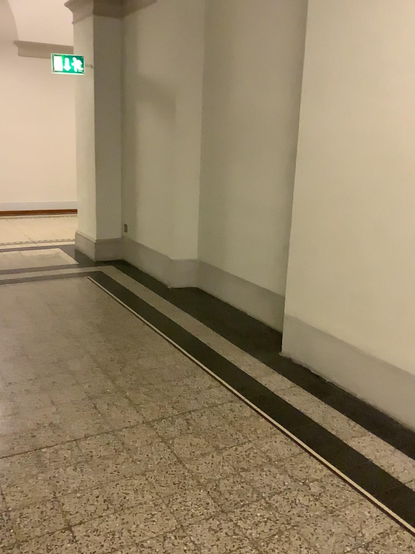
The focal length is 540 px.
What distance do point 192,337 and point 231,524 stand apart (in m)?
2.04

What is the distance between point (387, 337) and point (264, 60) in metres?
2.43

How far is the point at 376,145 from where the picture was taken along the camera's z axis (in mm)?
3062

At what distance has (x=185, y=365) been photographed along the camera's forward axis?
372 cm

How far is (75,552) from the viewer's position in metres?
2.06

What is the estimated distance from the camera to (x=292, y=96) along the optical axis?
408cm

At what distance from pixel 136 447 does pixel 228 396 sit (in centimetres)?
77

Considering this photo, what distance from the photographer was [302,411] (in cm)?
318

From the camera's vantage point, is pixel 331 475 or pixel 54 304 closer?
pixel 331 475

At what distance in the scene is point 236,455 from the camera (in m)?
2.73

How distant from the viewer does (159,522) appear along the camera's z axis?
2237mm

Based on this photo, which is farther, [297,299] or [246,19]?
[246,19]

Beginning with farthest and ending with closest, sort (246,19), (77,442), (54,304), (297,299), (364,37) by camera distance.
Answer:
(54,304), (246,19), (297,299), (364,37), (77,442)

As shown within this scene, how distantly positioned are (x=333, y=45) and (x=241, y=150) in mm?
1574

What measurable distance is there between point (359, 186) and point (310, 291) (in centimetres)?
86

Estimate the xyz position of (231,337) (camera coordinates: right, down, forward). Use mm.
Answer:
(184, 468, 4246)

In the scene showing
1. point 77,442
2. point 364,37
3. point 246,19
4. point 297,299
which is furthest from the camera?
point 246,19

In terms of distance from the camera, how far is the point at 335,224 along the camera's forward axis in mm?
3442

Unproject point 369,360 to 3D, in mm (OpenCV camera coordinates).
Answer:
(965, 496, 3286)

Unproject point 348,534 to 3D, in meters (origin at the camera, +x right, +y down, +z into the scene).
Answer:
(0.56, 1.03, 2.23)

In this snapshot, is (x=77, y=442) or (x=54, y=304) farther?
(x=54, y=304)

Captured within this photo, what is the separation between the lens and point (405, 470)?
8.68 ft

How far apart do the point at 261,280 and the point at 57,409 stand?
2172 mm
